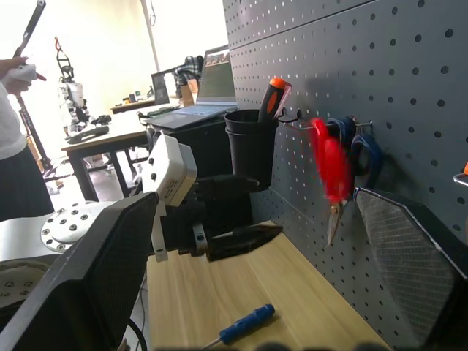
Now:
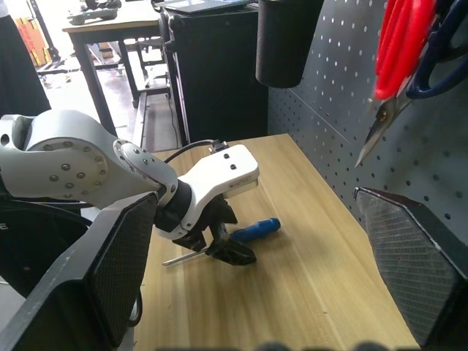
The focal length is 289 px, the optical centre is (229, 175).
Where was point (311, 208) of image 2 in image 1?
[299, 288]
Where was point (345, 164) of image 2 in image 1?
[320, 245]
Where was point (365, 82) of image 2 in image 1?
[319, 183]
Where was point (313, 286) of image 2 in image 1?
out of view
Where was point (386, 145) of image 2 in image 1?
[345, 229]
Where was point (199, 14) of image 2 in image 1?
[182, 128]
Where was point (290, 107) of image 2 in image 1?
[268, 198]
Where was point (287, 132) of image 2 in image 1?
[270, 219]
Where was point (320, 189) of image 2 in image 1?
[305, 269]
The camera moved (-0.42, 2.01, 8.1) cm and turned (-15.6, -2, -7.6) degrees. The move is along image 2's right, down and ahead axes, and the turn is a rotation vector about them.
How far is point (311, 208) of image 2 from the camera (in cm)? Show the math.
Same point in image 1: (299, 288)
Lens distortion: small
With the camera's turn undone = (299, 288) rotated by (15.6, 2, 7.6) degrees = (295, 213)
Disparity in x = 295 - 311 = -16 px
Pixels from centre = 295 - 229 = 66 px
Depth = (focal length · move right - pixels from centre · move ahead) / disparity = (289 · (-0.42) - 66 · 8.1) / (-16) = (-121.38 - 534.6) / (-16) = -655.98 / (-16) = 41.0 cm
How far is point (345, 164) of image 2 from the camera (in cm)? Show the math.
Same point in image 1: (320, 245)
Lens distortion: small
With the camera's turn undone = (320, 245) rotated by (15.6, 2, 7.6) degrees = (323, 177)
Disparity in x = 323 - 345 = -22 px
Pixels from centre = 323 - 229 = 94 px
Depth = (focal length · move right - pixels from centre · move ahead) / disparity = (289 · (-0.42) - 94 · 8.1) / (-22) = (-121.38 - 761.4) / (-22) = -882.78 / (-22) = 40.1 cm
